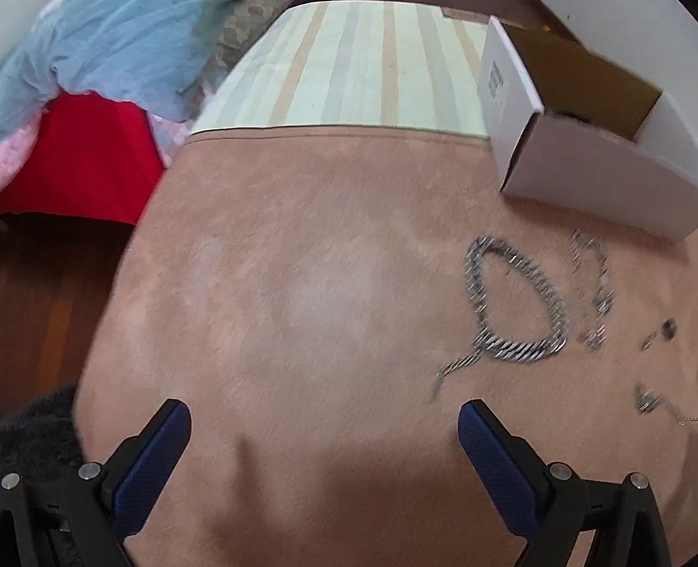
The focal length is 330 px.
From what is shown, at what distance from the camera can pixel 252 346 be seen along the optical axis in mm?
161

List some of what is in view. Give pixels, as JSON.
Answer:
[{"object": "curb chain", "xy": [512, 307]}]

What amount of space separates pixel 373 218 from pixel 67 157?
0.521m

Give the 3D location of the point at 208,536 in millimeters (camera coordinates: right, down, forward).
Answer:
(-73, 135, 124)

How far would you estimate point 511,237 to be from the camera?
174 mm

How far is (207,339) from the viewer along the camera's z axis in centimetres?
16.4

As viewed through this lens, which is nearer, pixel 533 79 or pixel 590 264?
pixel 533 79

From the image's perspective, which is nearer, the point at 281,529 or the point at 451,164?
the point at 281,529

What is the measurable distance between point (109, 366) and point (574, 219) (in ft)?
1.028

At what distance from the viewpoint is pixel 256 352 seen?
16.0 centimetres

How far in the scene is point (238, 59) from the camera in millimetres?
375

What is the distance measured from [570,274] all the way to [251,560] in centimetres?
24.0

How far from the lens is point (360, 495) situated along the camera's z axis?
0.132 m

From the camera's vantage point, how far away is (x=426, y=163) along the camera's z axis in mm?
196

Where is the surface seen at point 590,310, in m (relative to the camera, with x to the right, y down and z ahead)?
(0.144, 0.013, 0.155)

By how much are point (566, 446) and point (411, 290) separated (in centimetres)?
12.3

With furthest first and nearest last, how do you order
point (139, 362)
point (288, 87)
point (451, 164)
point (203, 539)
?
point (288, 87) → point (451, 164) → point (139, 362) → point (203, 539)

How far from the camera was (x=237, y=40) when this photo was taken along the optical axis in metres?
0.354
